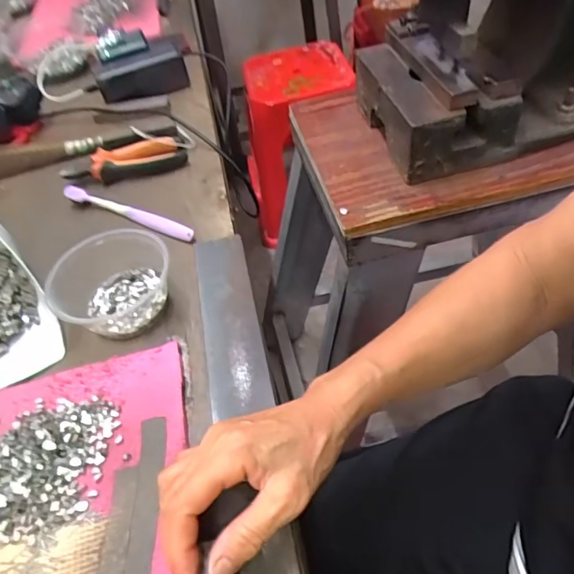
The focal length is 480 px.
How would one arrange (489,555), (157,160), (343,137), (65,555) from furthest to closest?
(343,137)
(157,160)
(489,555)
(65,555)

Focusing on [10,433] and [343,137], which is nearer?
[10,433]

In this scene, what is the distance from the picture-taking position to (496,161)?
57.0cm

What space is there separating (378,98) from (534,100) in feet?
0.643

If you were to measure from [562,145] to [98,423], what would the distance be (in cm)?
58.8

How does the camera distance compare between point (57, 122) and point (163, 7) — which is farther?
point (163, 7)

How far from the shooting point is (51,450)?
346 millimetres

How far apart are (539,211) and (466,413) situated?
0.279 meters

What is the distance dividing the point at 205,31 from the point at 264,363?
142.8cm

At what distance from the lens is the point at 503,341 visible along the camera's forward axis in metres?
0.357

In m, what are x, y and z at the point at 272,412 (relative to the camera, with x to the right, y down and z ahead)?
(-0.009, 0.080, 0.304)

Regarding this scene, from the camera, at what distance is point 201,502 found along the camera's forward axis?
266 millimetres

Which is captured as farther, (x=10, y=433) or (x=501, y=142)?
(x=501, y=142)

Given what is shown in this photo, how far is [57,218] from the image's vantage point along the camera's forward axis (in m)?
0.582

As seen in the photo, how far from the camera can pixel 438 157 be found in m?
0.551

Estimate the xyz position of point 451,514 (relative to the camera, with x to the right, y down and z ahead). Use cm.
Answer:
(14.7, 20.3, 42.4)

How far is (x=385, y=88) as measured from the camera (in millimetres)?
579

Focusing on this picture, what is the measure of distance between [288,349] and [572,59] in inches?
29.80

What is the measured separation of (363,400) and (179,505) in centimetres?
13.0

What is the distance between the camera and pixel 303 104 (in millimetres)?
725

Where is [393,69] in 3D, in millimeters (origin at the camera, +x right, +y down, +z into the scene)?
(134, -274, 599)

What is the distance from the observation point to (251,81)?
1.240 m

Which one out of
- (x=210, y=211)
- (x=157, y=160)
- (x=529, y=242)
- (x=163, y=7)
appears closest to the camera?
(x=529, y=242)
